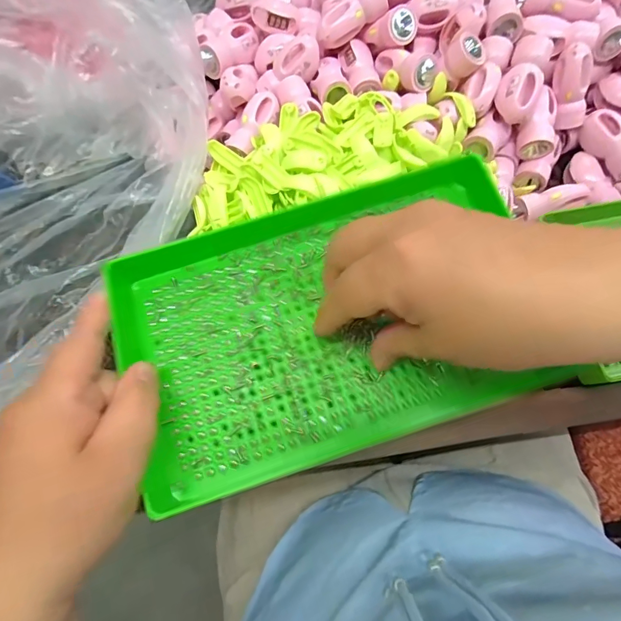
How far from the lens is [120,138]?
1.294ft

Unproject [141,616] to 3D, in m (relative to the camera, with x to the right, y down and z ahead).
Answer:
(-0.353, 0.640, 0.846)

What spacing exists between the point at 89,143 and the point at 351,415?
368 millimetres

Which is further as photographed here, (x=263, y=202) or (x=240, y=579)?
(x=240, y=579)

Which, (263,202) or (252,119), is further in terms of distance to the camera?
(252,119)

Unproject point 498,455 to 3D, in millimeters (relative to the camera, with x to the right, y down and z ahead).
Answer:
(209, 161, 449)

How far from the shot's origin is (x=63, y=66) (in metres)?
0.35

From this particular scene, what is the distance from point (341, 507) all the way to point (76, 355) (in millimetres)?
271

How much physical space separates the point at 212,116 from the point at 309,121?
0.363ft

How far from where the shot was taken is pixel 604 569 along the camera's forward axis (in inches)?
10.11

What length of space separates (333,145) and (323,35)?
5.17 inches

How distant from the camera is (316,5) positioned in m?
0.41

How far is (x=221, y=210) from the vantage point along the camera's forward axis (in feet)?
1.08

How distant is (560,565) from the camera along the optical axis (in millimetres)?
259

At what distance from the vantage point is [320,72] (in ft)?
1.24

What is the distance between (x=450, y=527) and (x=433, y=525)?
0.01 m

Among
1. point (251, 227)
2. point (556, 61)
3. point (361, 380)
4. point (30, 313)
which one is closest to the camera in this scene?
point (361, 380)

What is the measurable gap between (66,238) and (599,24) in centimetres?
51.5

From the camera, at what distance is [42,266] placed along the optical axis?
1.176 ft

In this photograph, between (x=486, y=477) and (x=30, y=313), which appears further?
(x=486, y=477)

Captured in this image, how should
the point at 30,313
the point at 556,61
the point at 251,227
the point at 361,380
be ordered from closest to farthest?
the point at 361,380
the point at 251,227
the point at 30,313
the point at 556,61

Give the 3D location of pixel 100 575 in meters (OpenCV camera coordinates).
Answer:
(-0.428, 0.541, 0.825)

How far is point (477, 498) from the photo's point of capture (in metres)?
0.34
